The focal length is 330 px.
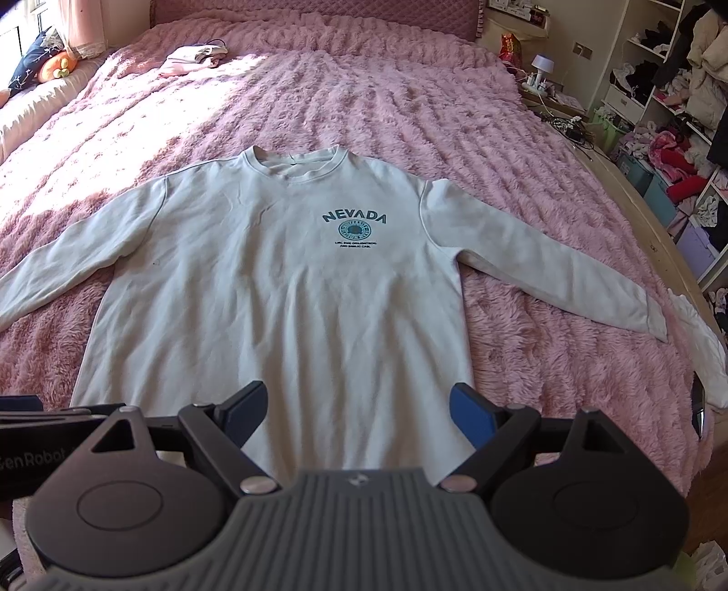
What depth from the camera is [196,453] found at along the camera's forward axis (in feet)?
0.237

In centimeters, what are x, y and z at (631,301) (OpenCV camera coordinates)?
(46.7, -0.7, 44.7)

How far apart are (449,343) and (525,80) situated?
1.627 metres

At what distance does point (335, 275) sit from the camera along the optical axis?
42.9 centimetres

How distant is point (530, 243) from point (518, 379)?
260 millimetres

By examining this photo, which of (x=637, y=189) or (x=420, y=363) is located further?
(x=637, y=189)

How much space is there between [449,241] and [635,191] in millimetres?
1093

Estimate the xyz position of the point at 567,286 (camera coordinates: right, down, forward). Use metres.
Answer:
(0.328, -0.030, 0.463)

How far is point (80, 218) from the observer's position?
45.0 cm

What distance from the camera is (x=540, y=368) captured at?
377mm

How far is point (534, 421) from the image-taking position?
0.265 feet

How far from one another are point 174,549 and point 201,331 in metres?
0.353

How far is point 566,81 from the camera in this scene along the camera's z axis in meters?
1.792

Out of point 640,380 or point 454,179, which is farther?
point 454,179

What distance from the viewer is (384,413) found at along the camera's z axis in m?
0.332

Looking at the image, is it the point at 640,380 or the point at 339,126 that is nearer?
the point at 640,380

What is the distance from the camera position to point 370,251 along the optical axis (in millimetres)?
461

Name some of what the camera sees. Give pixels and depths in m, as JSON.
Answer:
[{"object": "bed", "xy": [455, 105], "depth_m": 0.916}, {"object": "little white lamp", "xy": [541, 63], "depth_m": 1.128}]
